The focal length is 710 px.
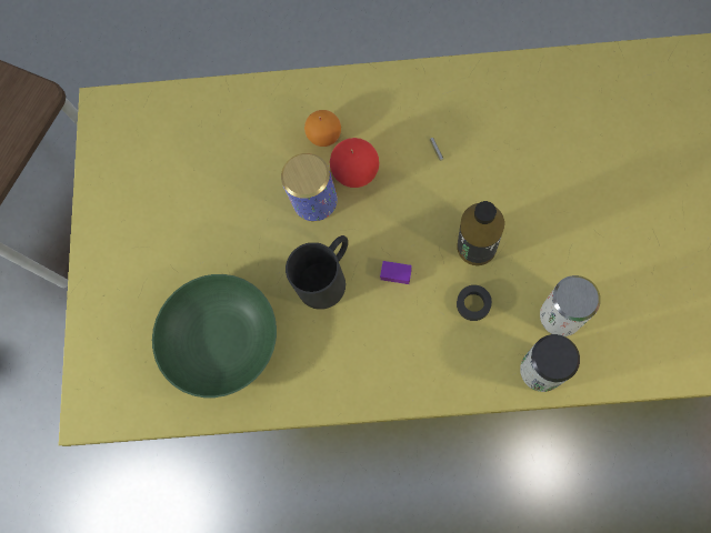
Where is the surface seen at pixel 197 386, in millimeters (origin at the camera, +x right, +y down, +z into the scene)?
(-238, 181, 1082)

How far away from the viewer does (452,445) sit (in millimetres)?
1874

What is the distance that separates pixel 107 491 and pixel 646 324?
4.870 feet

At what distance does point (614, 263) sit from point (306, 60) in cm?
142.6

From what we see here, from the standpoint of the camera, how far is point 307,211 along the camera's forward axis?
1124 mm

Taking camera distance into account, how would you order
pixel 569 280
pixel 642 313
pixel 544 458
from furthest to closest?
pixel 544 458
pixel 642 313
pixel 569 280

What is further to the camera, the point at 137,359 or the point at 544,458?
the point at 544,458

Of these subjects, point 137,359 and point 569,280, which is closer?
point 569,280

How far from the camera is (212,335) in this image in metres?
1.127

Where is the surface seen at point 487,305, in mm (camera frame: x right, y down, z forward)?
(203, 61, 1086)

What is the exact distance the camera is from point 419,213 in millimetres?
1158

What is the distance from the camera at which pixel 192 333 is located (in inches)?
44.50

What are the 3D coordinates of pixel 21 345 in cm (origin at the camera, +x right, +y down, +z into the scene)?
(-94.3, 22.5, 206.1)

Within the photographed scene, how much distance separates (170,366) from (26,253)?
4.158 feet

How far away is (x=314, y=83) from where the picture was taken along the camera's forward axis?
4.080 feet

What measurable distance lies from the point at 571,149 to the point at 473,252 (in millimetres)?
271

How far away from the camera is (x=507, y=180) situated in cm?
116.1

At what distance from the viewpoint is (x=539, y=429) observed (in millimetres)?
1866

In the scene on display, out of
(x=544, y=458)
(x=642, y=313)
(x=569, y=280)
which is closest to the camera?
(x=569, y=280)

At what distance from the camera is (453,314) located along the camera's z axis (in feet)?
3.629

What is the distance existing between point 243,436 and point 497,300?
3.470ft

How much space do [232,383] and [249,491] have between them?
35.91 inches
